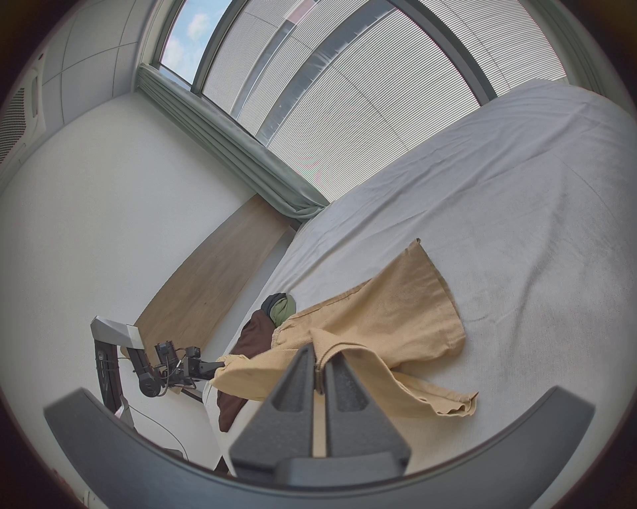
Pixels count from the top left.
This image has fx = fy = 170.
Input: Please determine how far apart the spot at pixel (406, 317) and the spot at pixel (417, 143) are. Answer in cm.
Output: about 111.5 cm
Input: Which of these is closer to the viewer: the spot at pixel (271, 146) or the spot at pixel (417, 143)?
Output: the spot at pixel (417, 143)
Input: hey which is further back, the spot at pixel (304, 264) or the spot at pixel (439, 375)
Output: the spot at pixel (304, 264)
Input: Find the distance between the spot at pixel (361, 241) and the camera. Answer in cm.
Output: about 53.8 cm
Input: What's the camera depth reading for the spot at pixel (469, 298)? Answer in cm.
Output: about 18.9 cm
